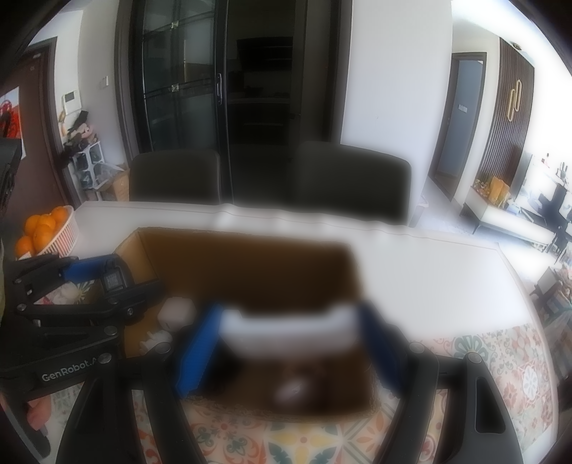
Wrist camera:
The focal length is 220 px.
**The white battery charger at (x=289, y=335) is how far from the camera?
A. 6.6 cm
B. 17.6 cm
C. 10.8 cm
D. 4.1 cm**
C

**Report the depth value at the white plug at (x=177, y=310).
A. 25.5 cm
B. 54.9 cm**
A

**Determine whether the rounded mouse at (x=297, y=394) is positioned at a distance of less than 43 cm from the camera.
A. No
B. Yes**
B

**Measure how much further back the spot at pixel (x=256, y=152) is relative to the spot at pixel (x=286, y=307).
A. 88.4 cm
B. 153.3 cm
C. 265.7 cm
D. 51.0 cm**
C

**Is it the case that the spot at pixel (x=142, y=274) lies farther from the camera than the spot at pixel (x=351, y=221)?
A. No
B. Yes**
A

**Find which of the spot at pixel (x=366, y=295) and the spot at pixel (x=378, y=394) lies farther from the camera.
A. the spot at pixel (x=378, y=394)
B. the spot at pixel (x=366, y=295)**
B

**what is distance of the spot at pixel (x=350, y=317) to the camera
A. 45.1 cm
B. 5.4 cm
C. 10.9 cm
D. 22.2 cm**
C

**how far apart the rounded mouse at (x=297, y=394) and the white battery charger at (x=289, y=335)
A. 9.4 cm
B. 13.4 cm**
B

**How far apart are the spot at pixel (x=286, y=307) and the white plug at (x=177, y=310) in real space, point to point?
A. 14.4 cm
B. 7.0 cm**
A

